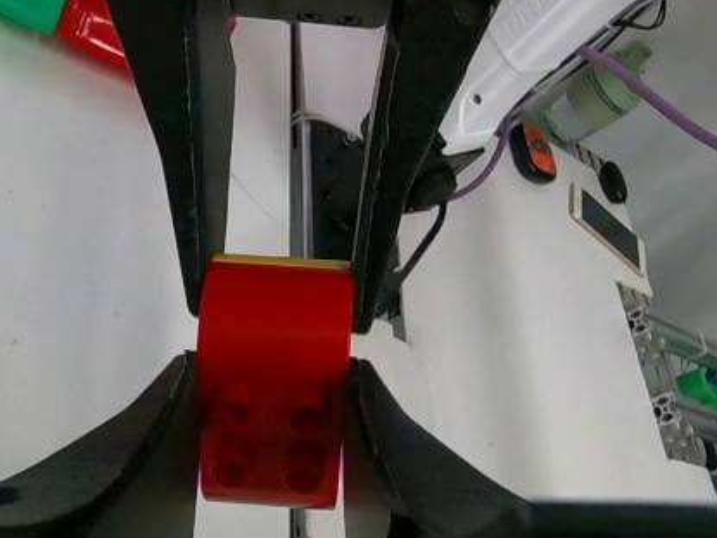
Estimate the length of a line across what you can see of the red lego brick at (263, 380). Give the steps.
Physical span ~ 3.1 cm
Edge pixels: (197, 376), (345, 387)
Span in pixels = sqrt((345 - 197)**2 + (387 - 376)**2) = 148 px
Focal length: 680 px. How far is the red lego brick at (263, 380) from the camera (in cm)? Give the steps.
Distance from the camera = focal length * physical span / span in pixels = 680 * 3.1 / 148 = 14.2 cm
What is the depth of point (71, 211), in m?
0.464
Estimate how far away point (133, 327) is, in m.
0.452
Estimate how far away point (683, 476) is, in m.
0.779
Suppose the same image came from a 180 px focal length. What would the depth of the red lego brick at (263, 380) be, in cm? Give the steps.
Distance from the camera = focal length * physical span / span in pixels = 180 * 3.1 / 148 = 3.8 cm
